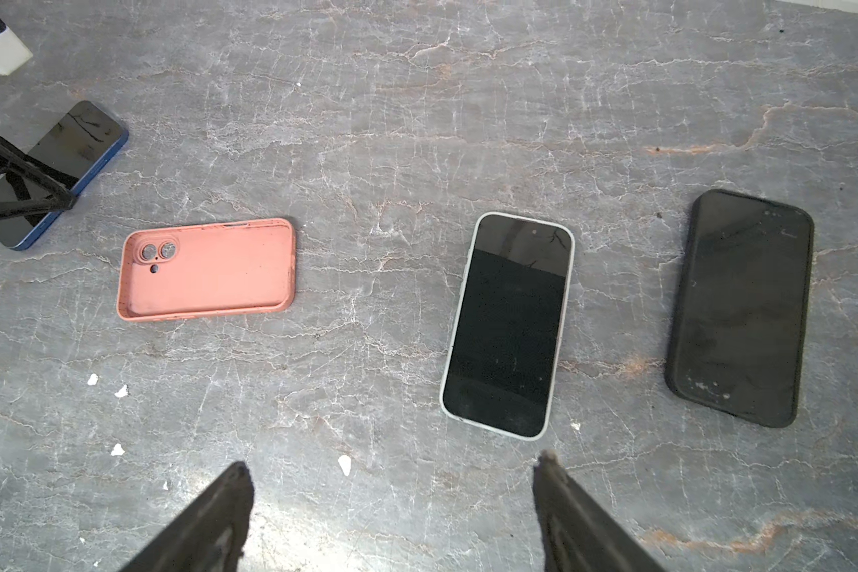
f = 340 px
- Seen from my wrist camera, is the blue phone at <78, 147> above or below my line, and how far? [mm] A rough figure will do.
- Up: 53 mm.
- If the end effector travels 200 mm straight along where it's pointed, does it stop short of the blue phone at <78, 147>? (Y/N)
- Y.
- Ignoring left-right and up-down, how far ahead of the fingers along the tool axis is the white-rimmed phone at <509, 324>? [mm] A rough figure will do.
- 148 mm.
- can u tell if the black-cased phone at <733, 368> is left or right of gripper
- Right.
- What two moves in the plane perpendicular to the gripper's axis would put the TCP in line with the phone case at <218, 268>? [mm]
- Left: 143 mm, then down: 30 mm.
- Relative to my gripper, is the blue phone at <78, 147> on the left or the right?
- Left.
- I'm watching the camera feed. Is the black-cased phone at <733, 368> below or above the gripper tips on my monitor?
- Above.
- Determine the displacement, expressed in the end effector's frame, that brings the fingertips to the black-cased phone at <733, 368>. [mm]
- Right: 232 mm, then down: 60 mm, then forward: 116 mm.
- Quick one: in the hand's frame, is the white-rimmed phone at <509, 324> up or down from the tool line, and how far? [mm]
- Down: 46 mm.
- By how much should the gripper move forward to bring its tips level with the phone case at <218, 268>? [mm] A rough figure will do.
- 208 mm.
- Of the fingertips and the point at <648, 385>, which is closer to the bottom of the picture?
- The fingertips.
